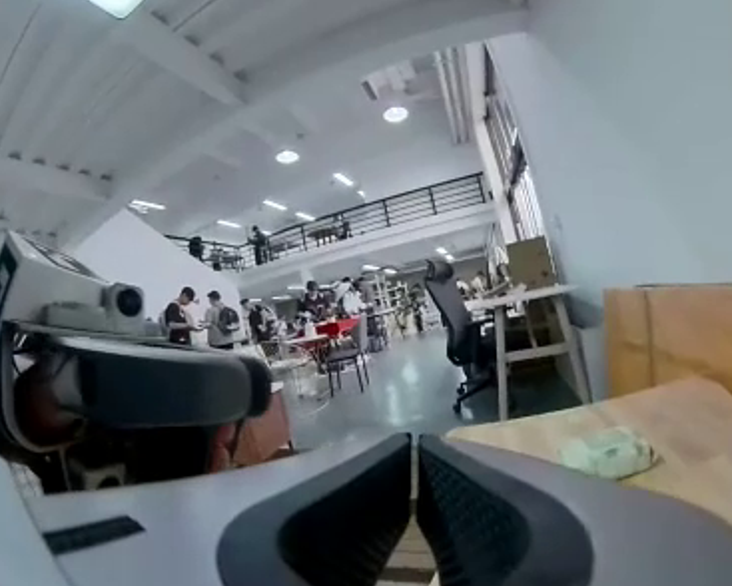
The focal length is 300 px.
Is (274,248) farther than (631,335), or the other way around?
(274,248)

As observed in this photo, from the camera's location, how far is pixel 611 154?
99.6 cm

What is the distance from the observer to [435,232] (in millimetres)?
4221

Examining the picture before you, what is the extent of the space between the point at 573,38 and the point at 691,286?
4.138 feet

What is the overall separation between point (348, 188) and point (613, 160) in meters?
4.027

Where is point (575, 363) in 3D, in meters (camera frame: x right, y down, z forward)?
(1.194, 0.422, 1.447)

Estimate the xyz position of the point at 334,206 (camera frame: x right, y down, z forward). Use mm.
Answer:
(-531, -1382, 4761)

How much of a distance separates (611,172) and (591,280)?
0.772 metres

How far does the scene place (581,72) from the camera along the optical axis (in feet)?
3.293

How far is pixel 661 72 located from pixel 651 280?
2.603ft

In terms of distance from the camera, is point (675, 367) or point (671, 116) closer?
point (671, 116)

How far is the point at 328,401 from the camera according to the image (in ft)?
10.634

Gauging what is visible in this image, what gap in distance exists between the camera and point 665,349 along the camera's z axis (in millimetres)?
759

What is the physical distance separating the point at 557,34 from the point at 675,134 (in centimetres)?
100.8

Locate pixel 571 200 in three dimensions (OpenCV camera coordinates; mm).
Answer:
(1338, -626, 1645)

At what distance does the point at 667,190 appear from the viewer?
681 mm

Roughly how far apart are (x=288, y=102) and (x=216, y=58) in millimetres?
571

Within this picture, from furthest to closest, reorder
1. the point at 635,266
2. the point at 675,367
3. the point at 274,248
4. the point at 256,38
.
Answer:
the point at 274,248 > the point at 256,38 > the point at 635,266 > the point at 675,367

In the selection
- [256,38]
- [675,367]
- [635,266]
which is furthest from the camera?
[256,38]

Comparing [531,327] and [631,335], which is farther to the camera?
[531,327]

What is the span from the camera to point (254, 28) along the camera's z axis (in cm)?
145.9

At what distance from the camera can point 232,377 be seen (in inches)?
4.08

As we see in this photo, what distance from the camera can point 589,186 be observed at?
1318 mm
